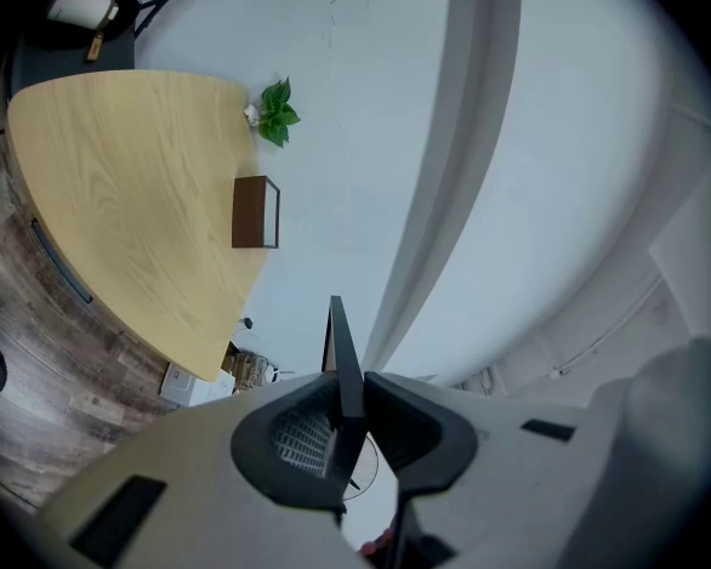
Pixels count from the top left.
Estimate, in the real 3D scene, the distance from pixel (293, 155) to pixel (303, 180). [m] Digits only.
0.10
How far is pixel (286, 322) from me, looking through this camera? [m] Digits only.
1.32
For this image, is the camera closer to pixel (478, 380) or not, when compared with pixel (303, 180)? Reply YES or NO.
NO
